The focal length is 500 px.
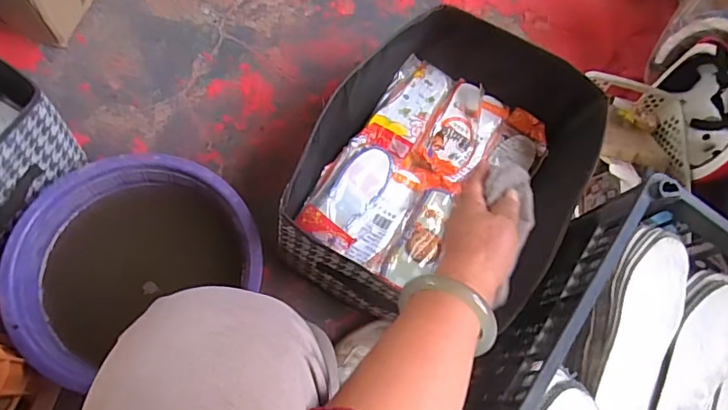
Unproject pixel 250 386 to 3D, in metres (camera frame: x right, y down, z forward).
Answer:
(-0.058, 0.092, 0.255)

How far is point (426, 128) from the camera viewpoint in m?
0.802

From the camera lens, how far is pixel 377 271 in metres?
0.699

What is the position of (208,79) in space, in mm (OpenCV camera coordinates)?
(-261, -210, 838)

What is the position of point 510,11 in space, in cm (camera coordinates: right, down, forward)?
(29.4, -39.0, 100.9)

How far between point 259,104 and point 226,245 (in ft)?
0.819

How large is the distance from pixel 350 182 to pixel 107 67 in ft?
1.439

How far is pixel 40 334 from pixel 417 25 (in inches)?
25.19

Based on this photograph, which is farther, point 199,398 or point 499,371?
point 499,371

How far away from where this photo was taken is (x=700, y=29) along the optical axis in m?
0.860

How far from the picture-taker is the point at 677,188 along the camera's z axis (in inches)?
21.93

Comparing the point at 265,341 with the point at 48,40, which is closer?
the point at 265,341

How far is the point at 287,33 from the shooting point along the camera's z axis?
89.7 cm

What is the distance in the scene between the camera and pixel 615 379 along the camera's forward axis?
1.810 feet

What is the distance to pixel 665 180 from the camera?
558mm

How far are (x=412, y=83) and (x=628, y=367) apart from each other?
20.17 inches

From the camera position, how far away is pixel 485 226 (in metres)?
0.390

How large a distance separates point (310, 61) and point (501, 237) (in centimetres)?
61.4

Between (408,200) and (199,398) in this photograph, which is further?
(408,200)

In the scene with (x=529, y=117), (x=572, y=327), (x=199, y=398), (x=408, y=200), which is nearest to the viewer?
(x=199, y=398)

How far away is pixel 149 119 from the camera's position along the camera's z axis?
0.790m

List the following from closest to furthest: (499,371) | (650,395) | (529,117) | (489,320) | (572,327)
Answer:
(489,320) → (572,327) → (650,395) → (499,371) → (529,117)

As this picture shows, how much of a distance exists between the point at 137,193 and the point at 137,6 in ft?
1.267
